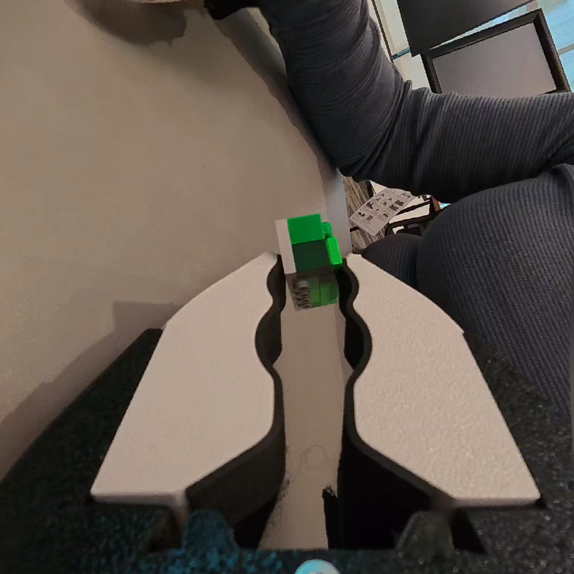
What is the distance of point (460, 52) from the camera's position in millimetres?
1123

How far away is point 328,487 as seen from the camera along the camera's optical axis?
20.7 cm

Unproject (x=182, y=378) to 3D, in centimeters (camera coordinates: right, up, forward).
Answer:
(-1.9, -1.8, 8.4)

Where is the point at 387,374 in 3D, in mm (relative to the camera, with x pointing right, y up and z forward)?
(20, -17, 83)

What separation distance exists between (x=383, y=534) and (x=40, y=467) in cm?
15.6

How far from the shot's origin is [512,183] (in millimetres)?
410

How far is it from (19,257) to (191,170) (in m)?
0.093

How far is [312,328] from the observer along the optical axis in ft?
0.829

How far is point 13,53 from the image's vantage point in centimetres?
11.6

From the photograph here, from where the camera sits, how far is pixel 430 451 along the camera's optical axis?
6.8 cm

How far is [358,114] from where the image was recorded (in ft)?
1.262

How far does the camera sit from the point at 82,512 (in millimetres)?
63

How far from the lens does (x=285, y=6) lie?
11.35 inches

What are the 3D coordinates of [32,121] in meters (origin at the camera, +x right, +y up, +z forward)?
(-0.064, 0.043, 0.115)
